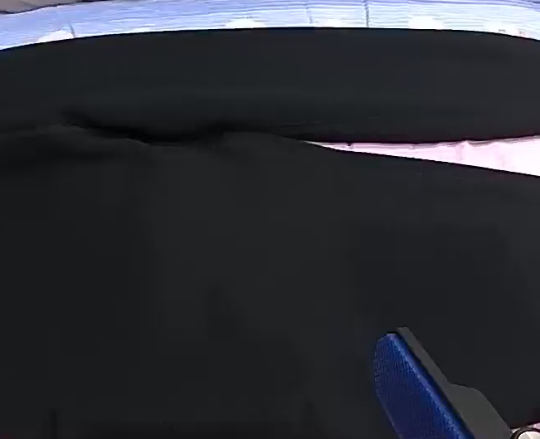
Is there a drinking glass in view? No, there isn't
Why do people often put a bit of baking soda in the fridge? It helps absorb unpleasant smells from the food stored inside.
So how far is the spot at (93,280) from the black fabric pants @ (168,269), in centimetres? 3.9 centimeters
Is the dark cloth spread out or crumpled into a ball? Spread out
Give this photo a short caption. Black garment spread out near a gripper
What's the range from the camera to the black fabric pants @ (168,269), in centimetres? 25.6 centimeters
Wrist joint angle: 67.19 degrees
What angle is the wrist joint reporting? The wrist joint is reporting an angle of 67.19 degrees.
